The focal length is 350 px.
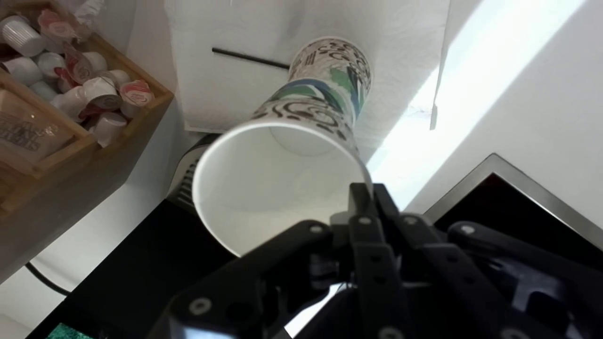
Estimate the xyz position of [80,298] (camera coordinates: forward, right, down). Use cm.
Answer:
(29.9, -19.3, 11.0)

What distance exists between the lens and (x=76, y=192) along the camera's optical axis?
1.115ft

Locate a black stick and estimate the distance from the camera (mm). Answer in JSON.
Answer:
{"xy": [249, 58], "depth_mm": 371}

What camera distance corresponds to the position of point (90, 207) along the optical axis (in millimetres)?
422

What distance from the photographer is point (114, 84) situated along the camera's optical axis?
37.4 cm

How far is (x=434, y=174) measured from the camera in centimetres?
39.3

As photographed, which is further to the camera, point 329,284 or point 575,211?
point 575,211

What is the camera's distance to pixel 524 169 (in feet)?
1.205

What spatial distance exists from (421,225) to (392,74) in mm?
258

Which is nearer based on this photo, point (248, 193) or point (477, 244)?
point (477, 244)

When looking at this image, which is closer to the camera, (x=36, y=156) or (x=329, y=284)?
(x=329, y=284)

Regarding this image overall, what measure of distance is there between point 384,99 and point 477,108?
3.64 inches

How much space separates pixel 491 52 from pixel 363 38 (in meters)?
0.118

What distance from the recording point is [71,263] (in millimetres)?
623

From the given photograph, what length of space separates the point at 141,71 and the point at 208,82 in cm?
8.2

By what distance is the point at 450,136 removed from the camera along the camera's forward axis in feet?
1.205

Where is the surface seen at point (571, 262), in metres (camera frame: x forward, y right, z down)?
(0.104, 0.080, 0.027)

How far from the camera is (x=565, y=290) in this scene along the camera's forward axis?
94 millimetres
